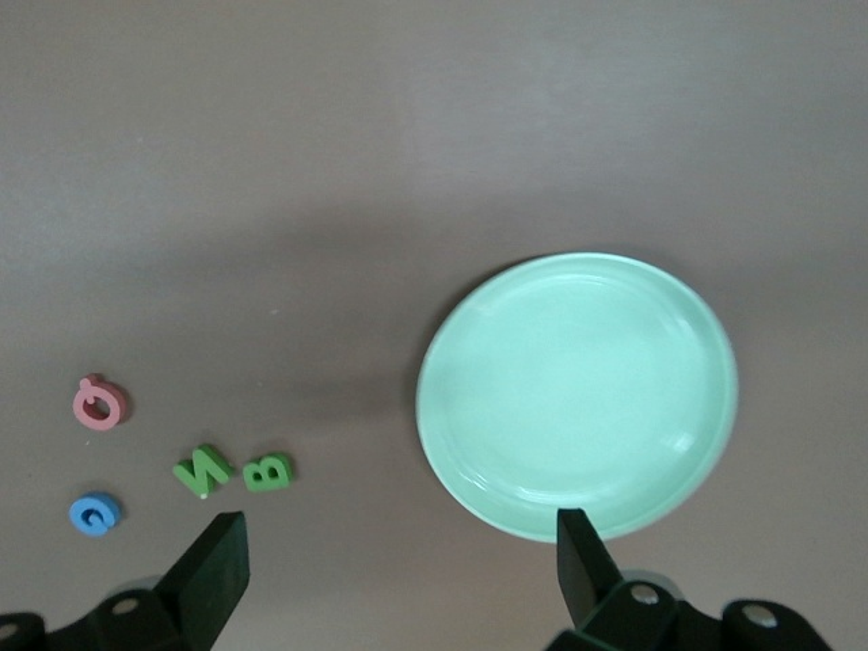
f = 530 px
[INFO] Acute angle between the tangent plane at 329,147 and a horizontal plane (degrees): 0
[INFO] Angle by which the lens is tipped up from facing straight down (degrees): 16
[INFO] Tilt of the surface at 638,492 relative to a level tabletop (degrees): 45
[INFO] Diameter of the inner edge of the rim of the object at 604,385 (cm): 19
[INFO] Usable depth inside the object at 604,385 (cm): 2
